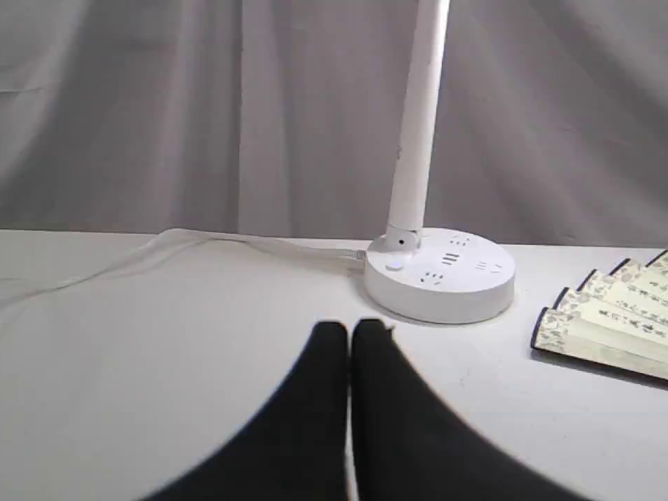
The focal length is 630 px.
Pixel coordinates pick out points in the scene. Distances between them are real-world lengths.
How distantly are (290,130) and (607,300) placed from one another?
942mm

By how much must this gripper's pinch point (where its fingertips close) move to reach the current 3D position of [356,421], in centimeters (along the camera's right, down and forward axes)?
(0.1, 0.4, -2.3)

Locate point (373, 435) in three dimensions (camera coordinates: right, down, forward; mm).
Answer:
(5, 23, 79)

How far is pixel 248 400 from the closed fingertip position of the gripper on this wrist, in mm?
359

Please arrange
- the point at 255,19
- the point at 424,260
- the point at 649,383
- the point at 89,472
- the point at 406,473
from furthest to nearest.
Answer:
the point at 255,19
the point at 424,260
the point at 649,383
the point at 89,472
the point at 406,473

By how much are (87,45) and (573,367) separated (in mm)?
1252

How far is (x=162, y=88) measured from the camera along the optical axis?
54.67 inches

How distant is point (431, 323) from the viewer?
564 mm

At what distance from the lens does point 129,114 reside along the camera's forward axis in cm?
141.2

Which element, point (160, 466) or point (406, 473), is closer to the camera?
point (406, 473)

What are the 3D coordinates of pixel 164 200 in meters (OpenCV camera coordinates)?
(-0.398, -0.117, 1.474)

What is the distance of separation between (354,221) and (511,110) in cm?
45.9

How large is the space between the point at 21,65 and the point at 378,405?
154.4 centimetres

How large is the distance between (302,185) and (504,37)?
579mm

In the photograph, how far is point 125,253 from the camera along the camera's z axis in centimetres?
67.7

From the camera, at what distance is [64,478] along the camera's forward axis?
0.39 meters

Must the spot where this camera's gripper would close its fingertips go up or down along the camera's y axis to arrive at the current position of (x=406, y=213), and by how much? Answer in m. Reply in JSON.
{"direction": "up", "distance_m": 0.058}

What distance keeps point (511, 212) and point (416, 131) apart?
106.3 cm

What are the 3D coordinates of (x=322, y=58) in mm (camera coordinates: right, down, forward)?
(-25, -420, 1352)

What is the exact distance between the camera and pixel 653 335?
0.54 m

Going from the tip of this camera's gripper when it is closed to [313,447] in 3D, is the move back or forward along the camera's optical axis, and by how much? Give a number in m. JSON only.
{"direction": "back", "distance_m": 0.049}

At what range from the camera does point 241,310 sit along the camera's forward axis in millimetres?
578

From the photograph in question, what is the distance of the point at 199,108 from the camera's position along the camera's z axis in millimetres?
1398

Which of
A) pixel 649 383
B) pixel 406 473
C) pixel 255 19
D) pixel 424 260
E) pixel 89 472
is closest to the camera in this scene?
pixel 406 473

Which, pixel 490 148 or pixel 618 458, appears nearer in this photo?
pixel 618 458

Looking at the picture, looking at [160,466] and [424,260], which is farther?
[424,260]

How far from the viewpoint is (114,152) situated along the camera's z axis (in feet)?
4.73
